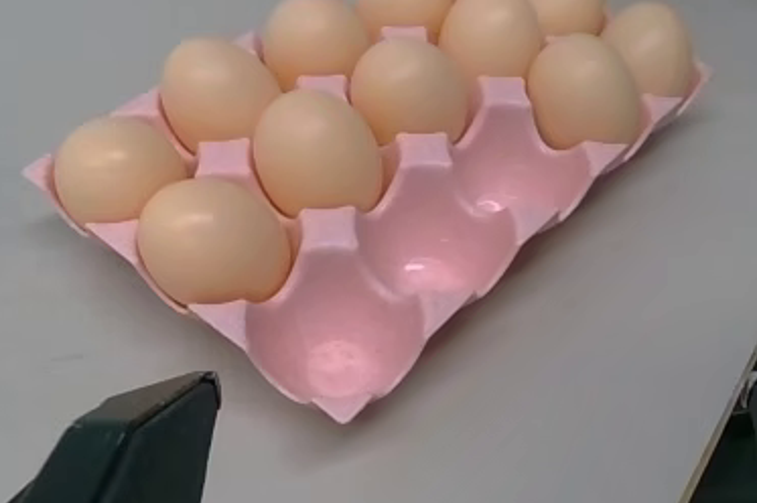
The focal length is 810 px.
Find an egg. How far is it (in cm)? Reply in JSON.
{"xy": [212, 240], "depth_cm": 21.9}
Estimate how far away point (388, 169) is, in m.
0.259
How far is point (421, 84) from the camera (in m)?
0.259
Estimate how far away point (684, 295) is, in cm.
28.3
